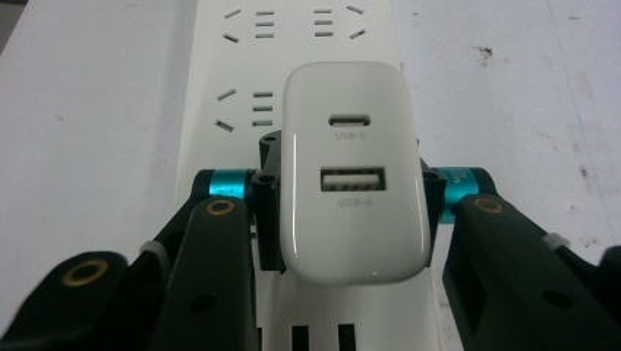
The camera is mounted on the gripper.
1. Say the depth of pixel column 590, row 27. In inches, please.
6.9 in
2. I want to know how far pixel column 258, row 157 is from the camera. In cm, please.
11.2 cm
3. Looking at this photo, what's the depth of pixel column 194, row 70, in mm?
130 mm
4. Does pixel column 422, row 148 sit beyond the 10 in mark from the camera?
no
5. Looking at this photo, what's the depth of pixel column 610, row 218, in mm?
138 mm
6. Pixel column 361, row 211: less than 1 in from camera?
no
